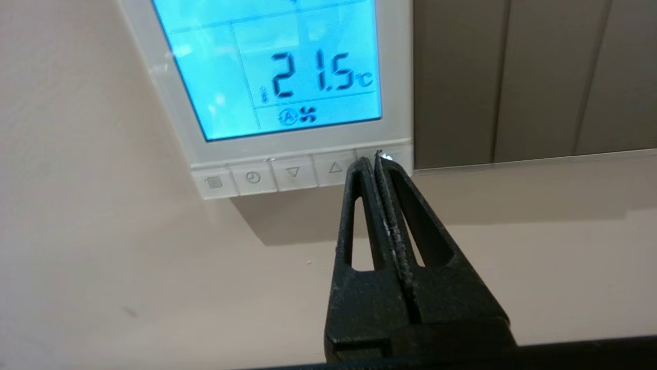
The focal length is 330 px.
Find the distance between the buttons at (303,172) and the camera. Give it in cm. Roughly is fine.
about 13 centimetres
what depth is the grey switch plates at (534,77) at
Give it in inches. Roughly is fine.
about 4 inches
